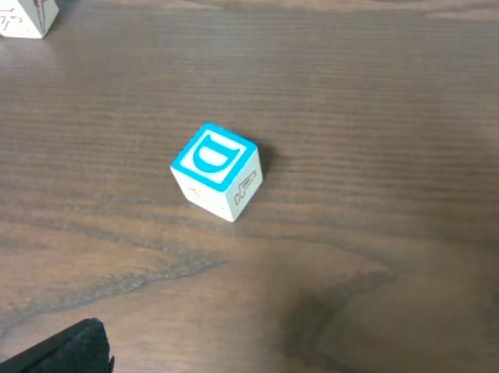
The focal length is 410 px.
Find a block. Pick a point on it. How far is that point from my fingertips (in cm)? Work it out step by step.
Where the fingertips would meet: at (298, 350), depth ≈ 9.5 cm
Block: at (216, 169), depth ≈ 17.6 cm
Ahead = object depth - fingertip depth = 17.6 - 9.5 = 8.1 cm
Right of the fingertips ≈ -3.6 cm
Down from the fingertips ≈ -4.9 cm
Distance = sqrt(ahead^2 + right^2 + down^2) = sqrt(8.1^2 + (-3.6)^2 + (-4.9)^2) = 10.1 cm
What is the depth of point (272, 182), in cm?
20.8
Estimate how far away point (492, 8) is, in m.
0.266
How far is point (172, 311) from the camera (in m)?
0.178
